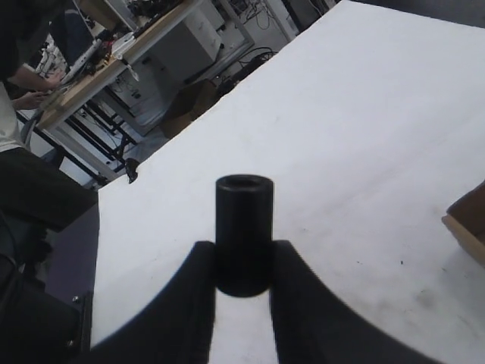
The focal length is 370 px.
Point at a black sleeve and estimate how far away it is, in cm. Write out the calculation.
Position in the image: (242, 232)
Endpoints: (243, 174), (243, 297)
Span in pixels = 297 - 174 = 123 px
Physical span: about 3.6 cm
Distance from the camera = focal length * physical span / span in pixels = 370 * 3.6 / 123 = 10.8 cm
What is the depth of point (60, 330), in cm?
45.6
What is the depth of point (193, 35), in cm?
301.3
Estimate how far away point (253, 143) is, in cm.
53.8
